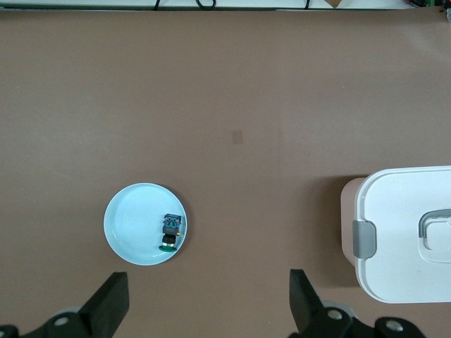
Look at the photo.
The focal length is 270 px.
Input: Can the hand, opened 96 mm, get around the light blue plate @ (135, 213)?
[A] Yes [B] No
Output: [B] No
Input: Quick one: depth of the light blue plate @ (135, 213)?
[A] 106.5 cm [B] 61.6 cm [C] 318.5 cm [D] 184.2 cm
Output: [B] 61.6 cm
